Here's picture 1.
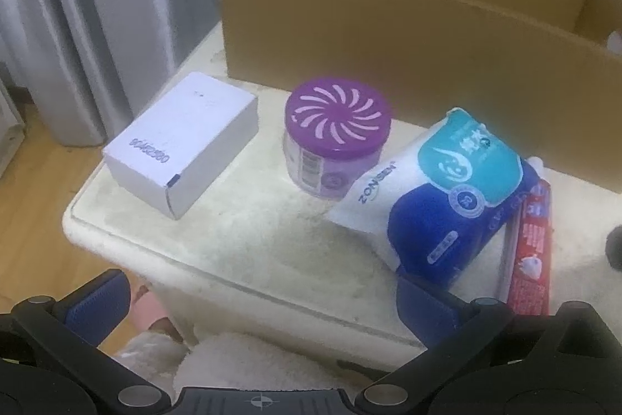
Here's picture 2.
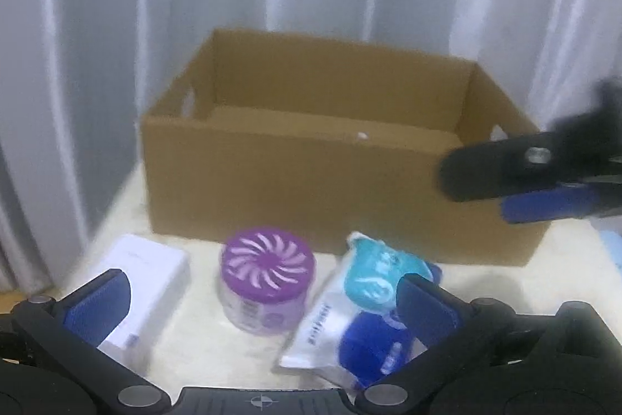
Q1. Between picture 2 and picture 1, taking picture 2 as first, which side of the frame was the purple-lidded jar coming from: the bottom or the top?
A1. the bottom

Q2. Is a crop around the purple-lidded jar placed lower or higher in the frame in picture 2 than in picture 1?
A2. lower

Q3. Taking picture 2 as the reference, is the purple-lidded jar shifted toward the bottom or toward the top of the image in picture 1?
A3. toward the top

